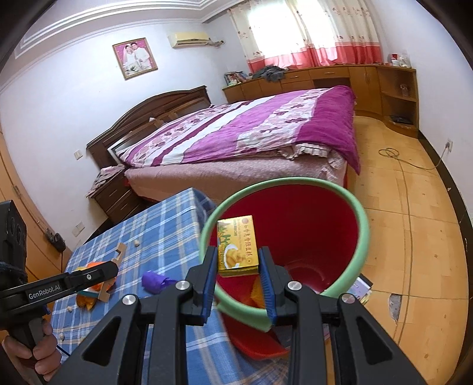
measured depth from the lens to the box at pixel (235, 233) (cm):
13
